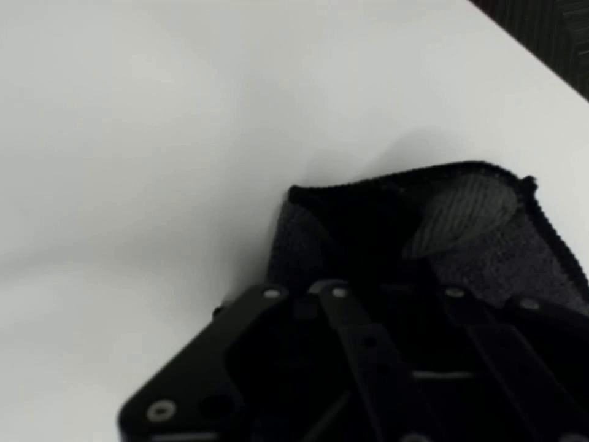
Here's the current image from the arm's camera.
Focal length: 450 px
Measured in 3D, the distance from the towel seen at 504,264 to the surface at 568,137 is 0.081m.
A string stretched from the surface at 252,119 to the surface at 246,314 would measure 0.089m.
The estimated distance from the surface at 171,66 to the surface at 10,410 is 0.136m.
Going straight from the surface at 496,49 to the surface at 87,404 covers 0.216m.
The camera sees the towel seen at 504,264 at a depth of 0.154m.
